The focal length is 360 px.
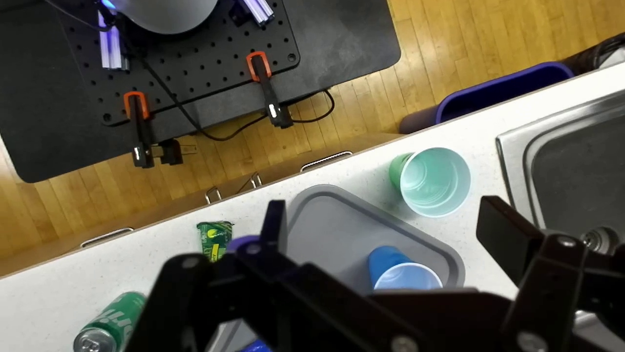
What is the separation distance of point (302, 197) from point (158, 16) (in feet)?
1.000

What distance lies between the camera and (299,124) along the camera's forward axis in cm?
140.8

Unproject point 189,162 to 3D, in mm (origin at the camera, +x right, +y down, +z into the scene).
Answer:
(-497, -37, 1403)

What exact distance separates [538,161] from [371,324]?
605 mm

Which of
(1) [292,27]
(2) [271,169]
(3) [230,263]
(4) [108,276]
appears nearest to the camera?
(3) [230,263]

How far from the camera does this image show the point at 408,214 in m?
0.569

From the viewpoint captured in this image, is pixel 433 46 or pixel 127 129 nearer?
pixel 127 129

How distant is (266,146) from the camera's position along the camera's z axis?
141.0 centimetres

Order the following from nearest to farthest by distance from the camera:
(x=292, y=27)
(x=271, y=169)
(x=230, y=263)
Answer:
(x=230, y=263) < (x=292, y=27) < (x=271, y=169)

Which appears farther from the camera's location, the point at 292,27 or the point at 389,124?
the point at 389,124

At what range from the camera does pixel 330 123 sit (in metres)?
1.413

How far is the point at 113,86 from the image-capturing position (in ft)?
1.676

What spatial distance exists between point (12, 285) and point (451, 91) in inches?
55.89

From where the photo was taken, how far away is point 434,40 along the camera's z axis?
1391mm

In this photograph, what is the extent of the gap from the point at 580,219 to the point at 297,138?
0.993 meters

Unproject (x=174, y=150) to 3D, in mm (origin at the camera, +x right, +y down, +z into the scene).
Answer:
(-237, -35, 597)

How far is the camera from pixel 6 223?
1397 mm

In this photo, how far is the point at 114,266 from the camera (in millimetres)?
554

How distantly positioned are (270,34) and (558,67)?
2.532 feet

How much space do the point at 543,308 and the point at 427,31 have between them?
1.479 metres

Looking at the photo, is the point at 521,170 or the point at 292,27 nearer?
the point at 292,27

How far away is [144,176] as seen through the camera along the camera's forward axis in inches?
55.14

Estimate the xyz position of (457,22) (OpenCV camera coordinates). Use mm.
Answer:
(552, -579, 1386)
